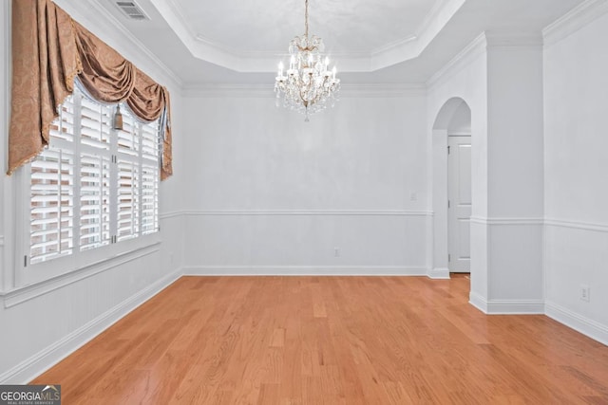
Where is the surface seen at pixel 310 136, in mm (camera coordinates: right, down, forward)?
(99, -1064, 5973)

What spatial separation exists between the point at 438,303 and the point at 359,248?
1740 mm

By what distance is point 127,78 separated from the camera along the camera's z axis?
12.2 feet

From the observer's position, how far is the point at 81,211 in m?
3.16

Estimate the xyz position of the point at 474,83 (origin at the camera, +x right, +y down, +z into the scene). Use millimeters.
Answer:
(2004, -1395, 4387)

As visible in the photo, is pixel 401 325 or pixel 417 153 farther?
pixel 417 153

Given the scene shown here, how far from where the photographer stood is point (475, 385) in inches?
99.3

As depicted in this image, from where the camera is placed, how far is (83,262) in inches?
126

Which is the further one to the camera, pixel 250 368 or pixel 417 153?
pixel 417 153

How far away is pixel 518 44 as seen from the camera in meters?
4.07

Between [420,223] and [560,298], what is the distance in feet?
7.86

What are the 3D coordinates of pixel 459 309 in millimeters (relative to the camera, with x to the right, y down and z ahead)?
(1759, 1215, 4227)

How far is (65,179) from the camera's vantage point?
9.59 feet

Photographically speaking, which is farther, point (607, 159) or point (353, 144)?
point (353, 144)

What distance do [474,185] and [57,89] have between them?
422cm

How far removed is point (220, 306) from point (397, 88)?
422 centimetres

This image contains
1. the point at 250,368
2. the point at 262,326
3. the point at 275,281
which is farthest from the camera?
the point at 275,281

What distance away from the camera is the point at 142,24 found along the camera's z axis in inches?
149

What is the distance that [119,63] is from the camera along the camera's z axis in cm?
360

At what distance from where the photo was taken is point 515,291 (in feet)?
13.4

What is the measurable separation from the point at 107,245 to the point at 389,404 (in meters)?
2.90

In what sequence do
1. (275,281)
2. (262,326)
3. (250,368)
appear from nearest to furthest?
(250,368) → (262,326) → (275,281)

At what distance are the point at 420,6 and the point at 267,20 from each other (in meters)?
1.68
